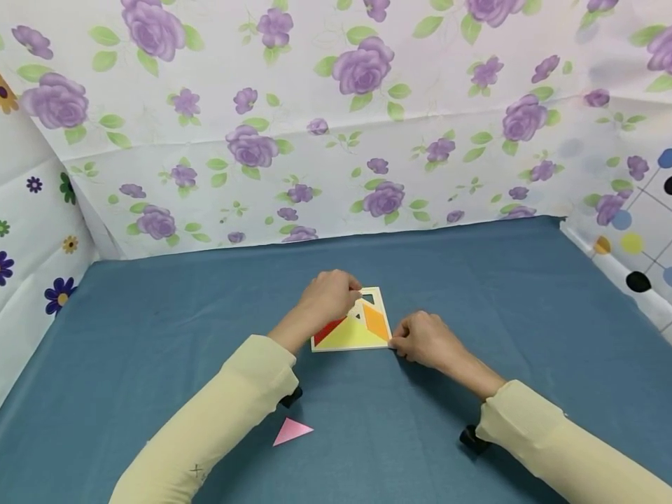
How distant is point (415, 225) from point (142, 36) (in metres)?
0.580

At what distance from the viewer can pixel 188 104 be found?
1.638 feet

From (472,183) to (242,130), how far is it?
1.444 feet

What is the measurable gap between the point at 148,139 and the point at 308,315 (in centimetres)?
41.0

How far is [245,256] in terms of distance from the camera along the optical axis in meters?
0.717

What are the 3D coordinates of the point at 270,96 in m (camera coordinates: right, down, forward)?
(-0.100, -0.262, 0.514)

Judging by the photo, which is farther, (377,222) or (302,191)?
(377,222)

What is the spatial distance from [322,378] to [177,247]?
0.417 meters

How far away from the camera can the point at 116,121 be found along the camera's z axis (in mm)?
503

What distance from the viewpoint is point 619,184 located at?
64.1 centimetres

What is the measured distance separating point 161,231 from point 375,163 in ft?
1.433

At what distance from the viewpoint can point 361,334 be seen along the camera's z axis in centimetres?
56.5

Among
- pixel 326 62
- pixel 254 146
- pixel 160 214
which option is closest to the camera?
pixel 326 62

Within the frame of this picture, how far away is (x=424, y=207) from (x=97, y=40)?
609mm

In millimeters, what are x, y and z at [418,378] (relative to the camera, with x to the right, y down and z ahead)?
(119, 206, 518)

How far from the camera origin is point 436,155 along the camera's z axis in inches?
24.91

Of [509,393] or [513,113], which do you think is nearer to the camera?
[509,393]

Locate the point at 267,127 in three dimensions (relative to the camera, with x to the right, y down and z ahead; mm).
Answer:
(-110, -222, 544)

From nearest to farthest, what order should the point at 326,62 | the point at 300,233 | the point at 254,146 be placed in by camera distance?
the point at 326,62
the point at 254,146
the point at 300,233

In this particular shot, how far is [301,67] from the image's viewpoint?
49.4 centimetres

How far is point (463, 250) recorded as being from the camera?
730 mm

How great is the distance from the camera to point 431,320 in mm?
493
